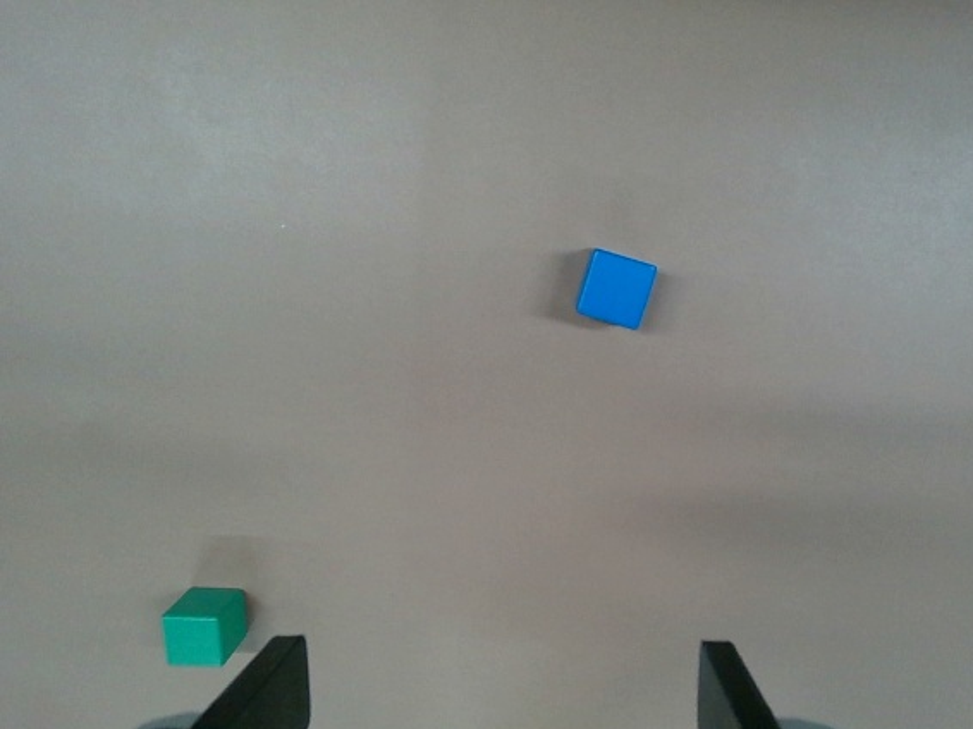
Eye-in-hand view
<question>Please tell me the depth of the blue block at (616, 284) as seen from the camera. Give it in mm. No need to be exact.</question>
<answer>497</answer>
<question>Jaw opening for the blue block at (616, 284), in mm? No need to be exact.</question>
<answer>52</answer>
